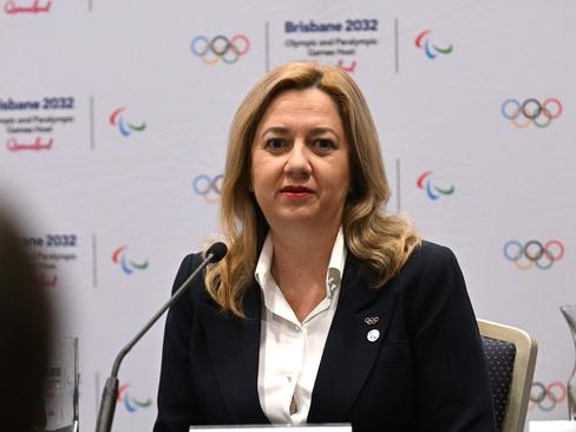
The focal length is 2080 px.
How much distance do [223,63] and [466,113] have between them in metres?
1.09

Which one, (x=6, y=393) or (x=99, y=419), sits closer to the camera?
(x=6, y=393)

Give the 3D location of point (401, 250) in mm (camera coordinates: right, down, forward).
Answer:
(305, 93, 5579)

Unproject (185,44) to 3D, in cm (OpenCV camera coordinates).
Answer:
(-45, -75, 911)

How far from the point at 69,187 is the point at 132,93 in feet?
1.64

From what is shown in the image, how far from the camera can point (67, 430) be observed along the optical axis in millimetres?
4704

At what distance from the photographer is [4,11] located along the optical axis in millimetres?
9332

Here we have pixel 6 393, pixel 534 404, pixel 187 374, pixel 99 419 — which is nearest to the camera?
pixel 6 393

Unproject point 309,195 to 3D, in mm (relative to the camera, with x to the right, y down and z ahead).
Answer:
(59, -56, 5617)

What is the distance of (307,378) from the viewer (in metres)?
5.32

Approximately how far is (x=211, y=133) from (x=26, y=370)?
7.55 metres

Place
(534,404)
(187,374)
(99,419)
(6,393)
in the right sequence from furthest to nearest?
(534,404) → (187,374) → (99,419) → (6,393)

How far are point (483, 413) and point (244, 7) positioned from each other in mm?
4199

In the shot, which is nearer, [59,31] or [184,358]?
[184,358]

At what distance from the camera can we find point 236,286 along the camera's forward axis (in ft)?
18.6

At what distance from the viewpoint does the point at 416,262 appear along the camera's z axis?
5544 mm

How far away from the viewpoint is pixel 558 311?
8.67 m

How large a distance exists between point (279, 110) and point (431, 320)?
82cm

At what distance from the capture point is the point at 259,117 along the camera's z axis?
5849 mm

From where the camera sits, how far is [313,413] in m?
5.21

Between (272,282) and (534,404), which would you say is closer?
(272,282)

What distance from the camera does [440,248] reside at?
568 centimetres

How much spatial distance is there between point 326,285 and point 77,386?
0.99 meters
